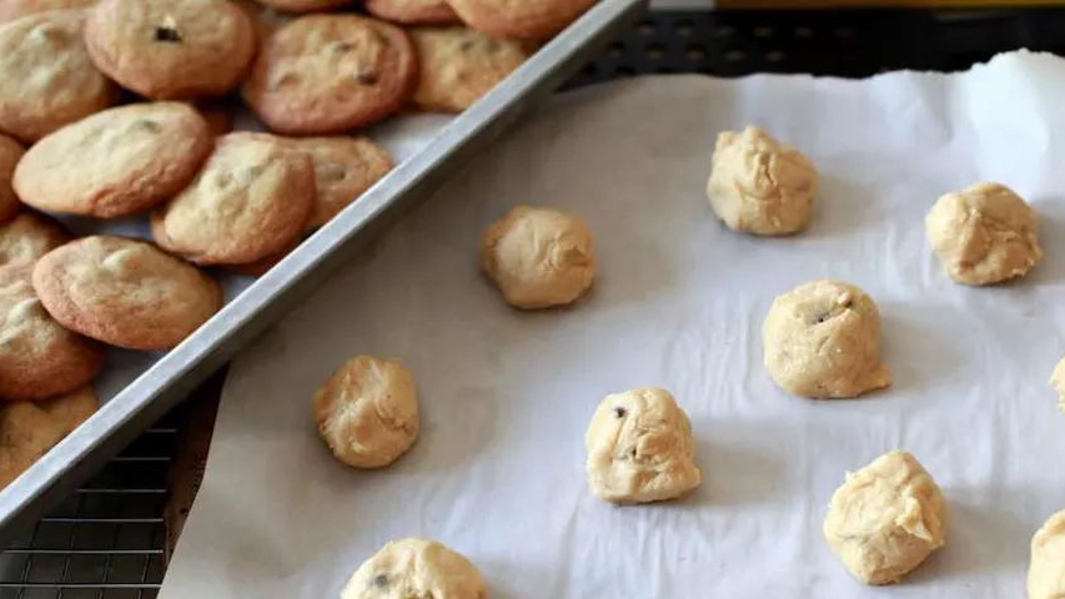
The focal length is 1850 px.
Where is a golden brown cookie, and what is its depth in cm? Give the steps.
Pixel: (115, 160)
Endpoints: (15, 189), (210, 135)
Size in the image = sqrt((210 - 15)^2 + (189 - 135)^2) = 202 px
Physical size: about 6.4 cm
Distance = focal length * physical size / size in the image = 1850 * 6.4 / 202 = 58.6 cm
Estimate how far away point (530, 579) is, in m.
0.556
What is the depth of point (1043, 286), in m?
0.599
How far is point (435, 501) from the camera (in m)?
0.573
